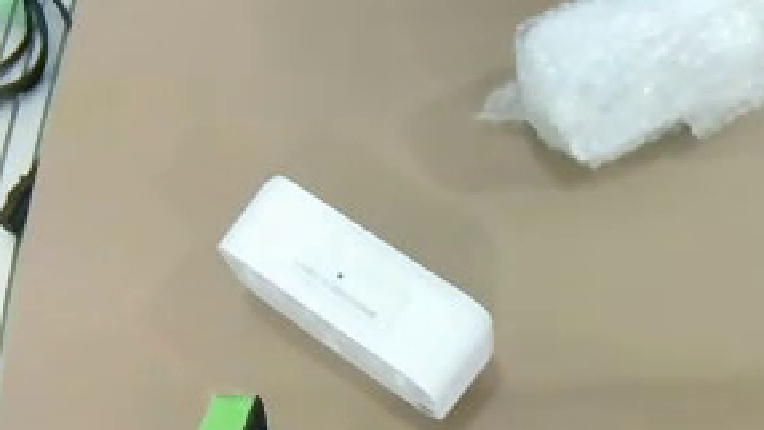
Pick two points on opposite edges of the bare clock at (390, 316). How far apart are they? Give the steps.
True size ≈ 13.9 cm
Endpoints: (240, 211), (477, 377)
Size in pixels = √((477 - 240)² + (377 - 211)²) = 289 px
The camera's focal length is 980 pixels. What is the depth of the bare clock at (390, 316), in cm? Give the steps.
Depth = focal length · true size / size in pixels = 980 · 13.9 / 289 = 47.1 cm
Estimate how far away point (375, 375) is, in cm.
47.2
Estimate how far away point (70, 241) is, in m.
0.527
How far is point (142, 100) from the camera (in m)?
0.579
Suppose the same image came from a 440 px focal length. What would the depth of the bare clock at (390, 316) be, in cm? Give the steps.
Depth = focal length · true size / size in pixels = 440 · 13.9 / 289 = 21.2 cm
